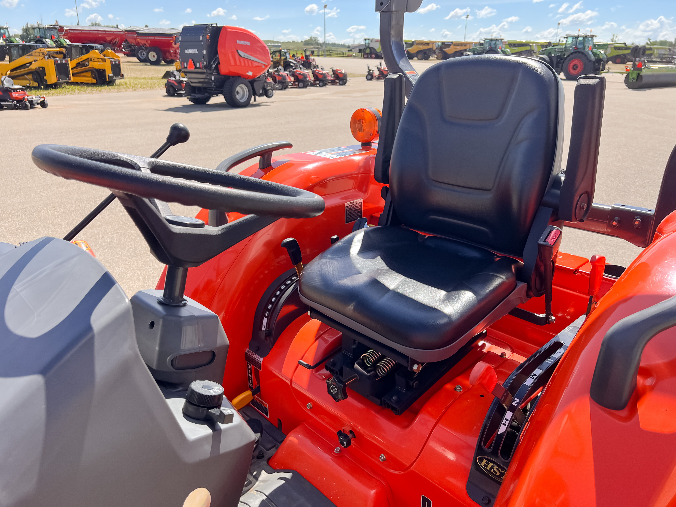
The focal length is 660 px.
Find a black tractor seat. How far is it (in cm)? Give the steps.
Position in the image: (453, 201)
Opposite edges: (381, 350), (532, 61)
Span in pixels = √((532 - 381)² + (350 - 61)²) = 326 px
Actual span ≈ 72.5 cm
Depth = focal length · actual span / span in pixels = 660 · 72.5 / 326 = 146.8 cm
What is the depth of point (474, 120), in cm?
151.8
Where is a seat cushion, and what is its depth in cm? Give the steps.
Position in the image: (410, 284)
Opposite edges: (302, 276), (511, 290)
Span in pixels = √((511 - 302)² + (290 - 276)²) = 209 px
Actual span ≈ 43.0 cm
Depth = focal length · actual span / span in pixels = 660 · 43.0 / 209 = 135.8 cm
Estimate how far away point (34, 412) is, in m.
0.836
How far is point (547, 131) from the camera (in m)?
1.408
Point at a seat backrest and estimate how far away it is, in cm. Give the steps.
Position in the image: (477, 150)
Opposite edges: (445, 235), (514, 57)
Span in pixels = √((514 - 445)² + (235 - 57)²) = 191 px
Actual span ≈ 44.2 cm
Depth = focal length · actual span / span in pixels = 660 · 44.2 / 191 = 152.7 cm
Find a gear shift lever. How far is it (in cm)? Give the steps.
Position in the image: (172, 140)
Opposite edges: (63, 239), (186, 127)
Span in pixels = √((186 - 63)² + (239 - 127)²) = 166 px
Actual span ≈ 34.3 cm
Depth = focal length · actual span / span in pixels = 660 · 34.3 / 166 = 136.4 cm
